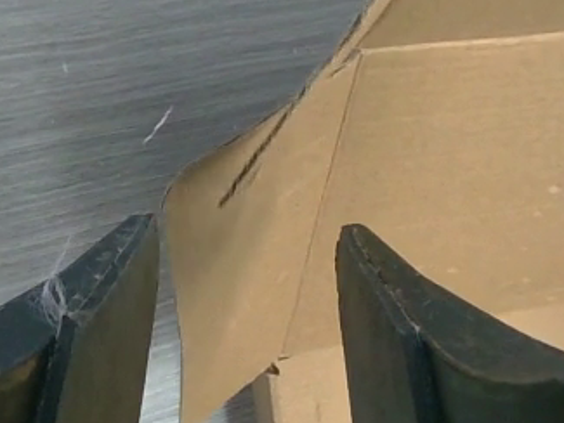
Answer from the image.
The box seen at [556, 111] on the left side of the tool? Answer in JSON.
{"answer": false}
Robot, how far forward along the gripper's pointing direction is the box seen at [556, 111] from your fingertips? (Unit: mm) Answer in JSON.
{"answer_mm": 51}
